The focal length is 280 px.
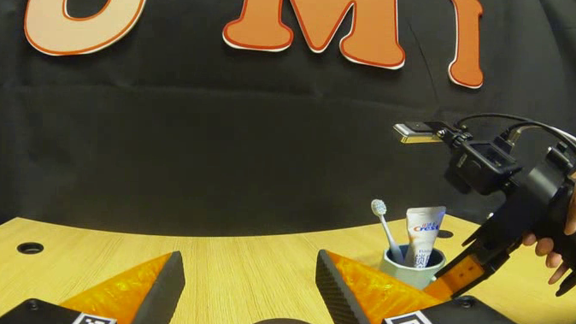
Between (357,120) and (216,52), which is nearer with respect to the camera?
(216,52)

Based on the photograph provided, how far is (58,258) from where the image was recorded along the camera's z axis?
0.328 metres

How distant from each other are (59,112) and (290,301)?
0.531 metres

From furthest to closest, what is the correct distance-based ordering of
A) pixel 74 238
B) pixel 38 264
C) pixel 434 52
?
pixel 434 52, pixel 74 238, pixel 38 264

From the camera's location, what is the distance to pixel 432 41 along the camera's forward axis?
54.0cm

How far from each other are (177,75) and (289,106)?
208mm

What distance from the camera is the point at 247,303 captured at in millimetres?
352

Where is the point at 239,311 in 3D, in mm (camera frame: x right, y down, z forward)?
(-58, 241, 329)

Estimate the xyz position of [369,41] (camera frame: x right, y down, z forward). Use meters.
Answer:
(0.173, -0.269, 0.486)

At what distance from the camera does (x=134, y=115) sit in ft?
1.324

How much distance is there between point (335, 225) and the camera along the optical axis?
24.95 inches

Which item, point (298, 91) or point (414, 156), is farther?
point (414, 156)

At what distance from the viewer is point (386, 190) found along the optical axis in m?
0.646

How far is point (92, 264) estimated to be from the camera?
0.352 m

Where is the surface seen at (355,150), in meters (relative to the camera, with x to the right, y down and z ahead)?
(0.144, -0.025, 0.572)

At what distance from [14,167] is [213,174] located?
43.5 cm

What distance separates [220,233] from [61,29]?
0.556m

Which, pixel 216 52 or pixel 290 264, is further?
pixel 290 264

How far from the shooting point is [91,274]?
324mm

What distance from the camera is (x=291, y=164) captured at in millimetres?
535

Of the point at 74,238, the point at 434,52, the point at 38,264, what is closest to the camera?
the point at 38,264

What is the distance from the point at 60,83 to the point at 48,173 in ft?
0.671

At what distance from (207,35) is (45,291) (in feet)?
1.757
